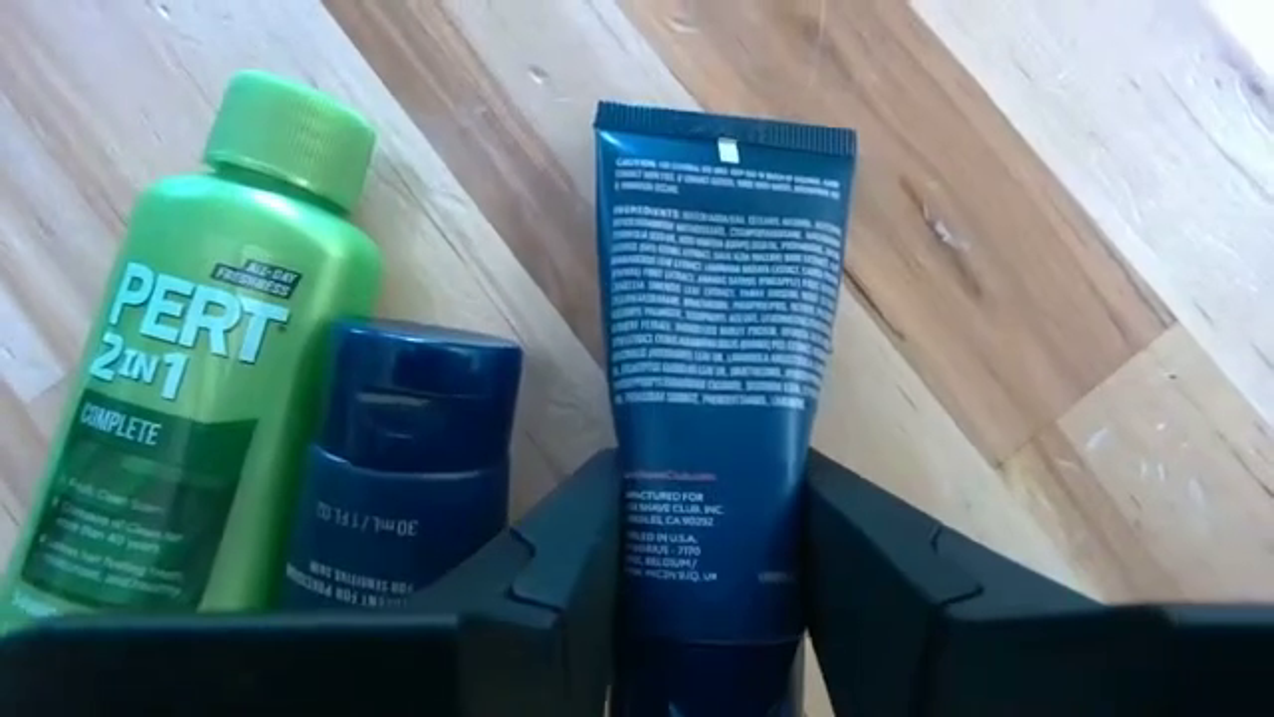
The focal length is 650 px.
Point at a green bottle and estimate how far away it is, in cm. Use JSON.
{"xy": [245, 265], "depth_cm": 9.1}
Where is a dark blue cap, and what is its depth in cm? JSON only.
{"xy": [423, 379], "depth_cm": 8.8}
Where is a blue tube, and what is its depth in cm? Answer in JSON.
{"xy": [723, 188], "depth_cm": 9.7}
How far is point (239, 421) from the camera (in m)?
0.090
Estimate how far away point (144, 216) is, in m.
0.093
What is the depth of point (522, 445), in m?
0.112
